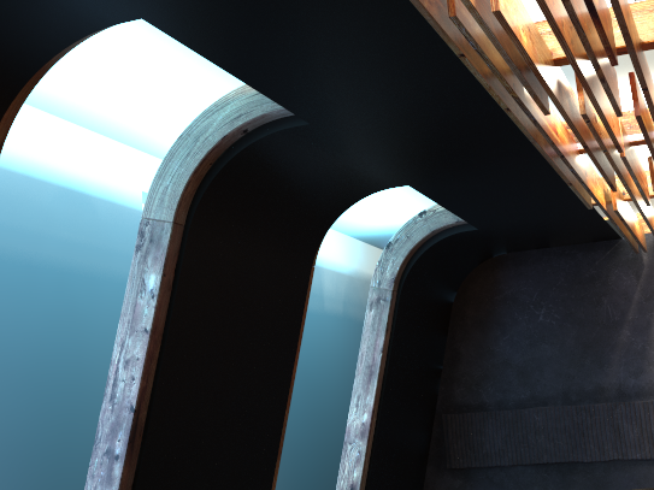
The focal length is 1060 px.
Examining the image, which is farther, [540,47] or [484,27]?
[540,47]

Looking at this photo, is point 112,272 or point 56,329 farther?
point 112,272

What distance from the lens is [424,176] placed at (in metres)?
6.02

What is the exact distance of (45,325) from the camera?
585 centimetres

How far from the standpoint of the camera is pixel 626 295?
8.92m

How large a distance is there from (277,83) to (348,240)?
6584 millimetres

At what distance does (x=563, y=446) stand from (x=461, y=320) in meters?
1.33

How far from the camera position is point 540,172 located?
614 cm

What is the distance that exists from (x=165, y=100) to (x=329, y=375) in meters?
4.39

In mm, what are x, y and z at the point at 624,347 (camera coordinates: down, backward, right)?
(831, -8873, 2449)

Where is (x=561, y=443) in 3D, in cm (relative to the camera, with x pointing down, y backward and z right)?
(162, -894, 193)

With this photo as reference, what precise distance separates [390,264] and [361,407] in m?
1.07

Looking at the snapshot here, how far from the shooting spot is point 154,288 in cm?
487

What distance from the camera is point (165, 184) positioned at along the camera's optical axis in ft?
16.1

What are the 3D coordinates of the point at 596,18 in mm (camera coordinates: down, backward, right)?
(-734, -3388, 876)

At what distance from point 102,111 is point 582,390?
4.86m

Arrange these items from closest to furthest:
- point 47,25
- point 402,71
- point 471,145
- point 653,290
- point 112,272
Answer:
point 47,25 < point 402,71 < point 471,145 < point 112,272 < point 653,290

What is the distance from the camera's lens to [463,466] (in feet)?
30.2

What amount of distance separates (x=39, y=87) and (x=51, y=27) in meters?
2.33

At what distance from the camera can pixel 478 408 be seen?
9.25 m

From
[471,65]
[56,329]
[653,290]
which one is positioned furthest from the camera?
[653,290]

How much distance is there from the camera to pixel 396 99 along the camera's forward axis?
453 cm

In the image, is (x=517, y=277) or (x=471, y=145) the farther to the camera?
(x=517, y=277)
